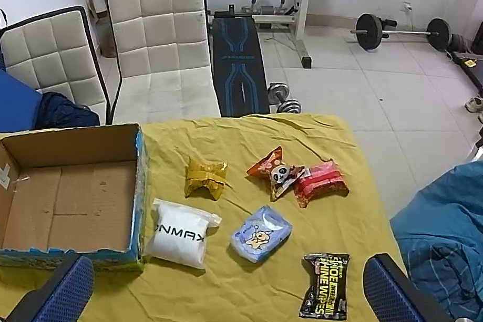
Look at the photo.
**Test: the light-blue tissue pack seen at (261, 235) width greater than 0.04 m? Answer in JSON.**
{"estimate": true}

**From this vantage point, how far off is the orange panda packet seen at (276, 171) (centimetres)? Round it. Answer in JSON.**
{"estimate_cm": 60}

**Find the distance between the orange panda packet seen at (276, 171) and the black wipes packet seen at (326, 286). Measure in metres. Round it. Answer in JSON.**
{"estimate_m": 0.23}

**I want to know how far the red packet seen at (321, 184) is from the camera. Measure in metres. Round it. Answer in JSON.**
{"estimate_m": 0.59}

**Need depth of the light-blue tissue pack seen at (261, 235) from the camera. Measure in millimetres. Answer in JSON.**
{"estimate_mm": 533}

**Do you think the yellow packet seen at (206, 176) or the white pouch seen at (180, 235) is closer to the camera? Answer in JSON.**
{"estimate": "white pouch"}

